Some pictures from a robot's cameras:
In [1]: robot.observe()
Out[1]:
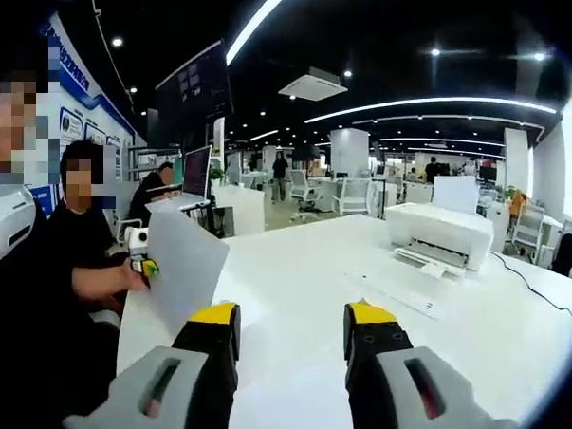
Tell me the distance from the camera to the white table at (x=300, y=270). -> 21.7 inches
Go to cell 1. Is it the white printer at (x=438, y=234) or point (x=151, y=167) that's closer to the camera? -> the white printer at (x=438, y=234)
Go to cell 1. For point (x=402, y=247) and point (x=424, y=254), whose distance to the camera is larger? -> point (x=402, y=247)
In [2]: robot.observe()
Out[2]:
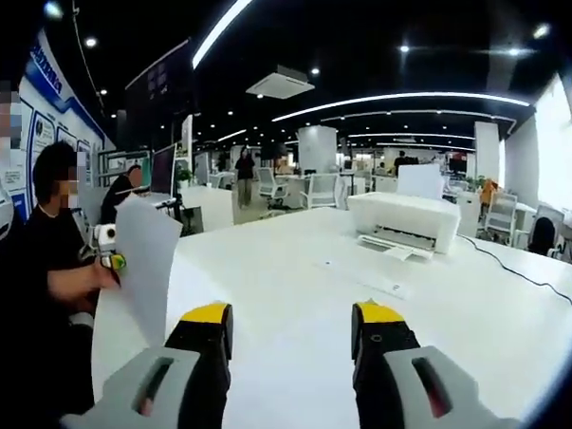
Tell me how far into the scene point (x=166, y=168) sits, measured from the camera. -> 31.4 inches
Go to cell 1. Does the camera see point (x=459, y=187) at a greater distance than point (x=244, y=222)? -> no
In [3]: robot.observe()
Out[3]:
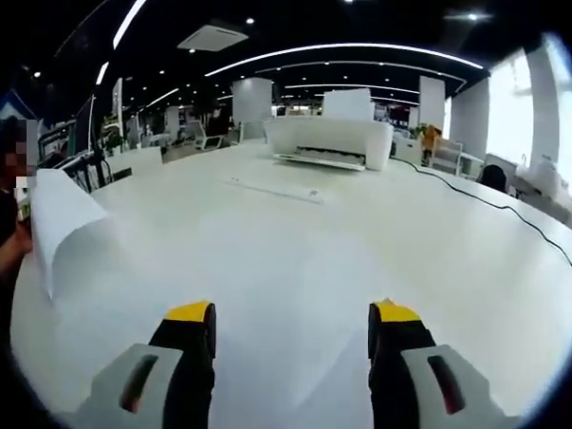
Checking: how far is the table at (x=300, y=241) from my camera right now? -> 9.1 inches
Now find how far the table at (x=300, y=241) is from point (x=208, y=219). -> 5.7 inches
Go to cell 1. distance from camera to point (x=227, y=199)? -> 89.6 inches
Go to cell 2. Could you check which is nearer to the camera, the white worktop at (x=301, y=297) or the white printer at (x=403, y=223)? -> the white worktop
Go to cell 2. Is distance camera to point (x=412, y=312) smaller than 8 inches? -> no
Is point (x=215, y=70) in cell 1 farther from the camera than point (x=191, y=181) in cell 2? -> no
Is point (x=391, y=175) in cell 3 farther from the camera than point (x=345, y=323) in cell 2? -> yes
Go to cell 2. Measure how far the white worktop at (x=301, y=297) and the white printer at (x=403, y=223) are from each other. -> 18.3 inches
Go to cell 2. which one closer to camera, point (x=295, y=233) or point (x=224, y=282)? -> point (x=224, y=282)
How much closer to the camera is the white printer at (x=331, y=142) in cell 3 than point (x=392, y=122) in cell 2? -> 163.8 inches
